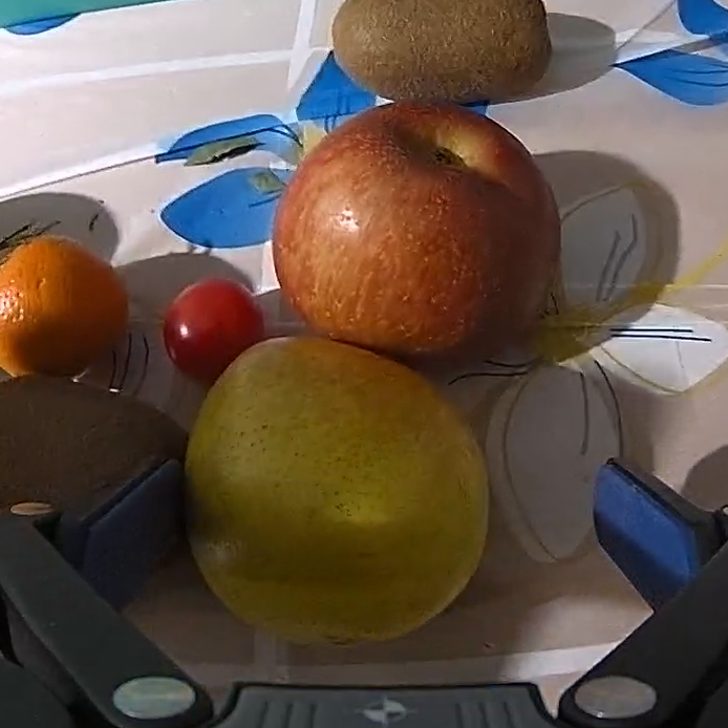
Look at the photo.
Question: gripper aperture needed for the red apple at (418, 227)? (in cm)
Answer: 6.5 cm

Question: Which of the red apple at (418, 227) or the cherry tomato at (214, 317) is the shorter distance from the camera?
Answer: The red apple

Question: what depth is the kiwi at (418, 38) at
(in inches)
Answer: 8.7 in

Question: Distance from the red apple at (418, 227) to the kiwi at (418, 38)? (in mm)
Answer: 84 mm

